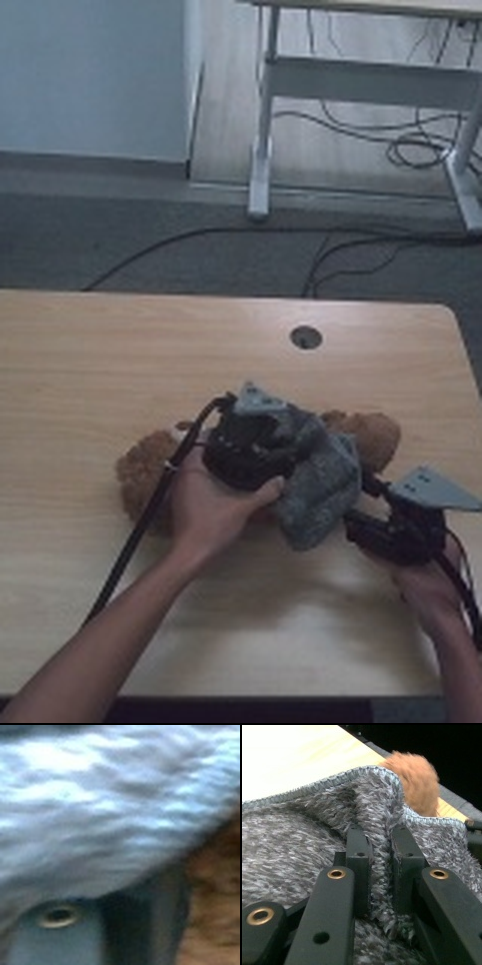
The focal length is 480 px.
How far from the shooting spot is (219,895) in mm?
120

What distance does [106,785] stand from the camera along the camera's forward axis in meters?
0.077

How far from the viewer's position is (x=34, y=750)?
84 mm

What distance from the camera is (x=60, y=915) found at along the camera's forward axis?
0.081 metres

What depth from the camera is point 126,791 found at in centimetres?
7.6

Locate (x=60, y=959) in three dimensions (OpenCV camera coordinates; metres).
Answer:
(-0.007, 0.015, 0.070)

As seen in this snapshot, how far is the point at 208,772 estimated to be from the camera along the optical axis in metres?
0.071

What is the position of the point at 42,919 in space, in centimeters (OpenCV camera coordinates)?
(-1.1, 1.1, 7.9)

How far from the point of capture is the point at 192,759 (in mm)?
74

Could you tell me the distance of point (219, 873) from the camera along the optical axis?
4.67 inches

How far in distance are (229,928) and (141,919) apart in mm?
50

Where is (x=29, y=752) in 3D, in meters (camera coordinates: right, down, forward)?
(-0.014, -0.016, 0.085)

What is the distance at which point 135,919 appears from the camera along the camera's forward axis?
0.265ft
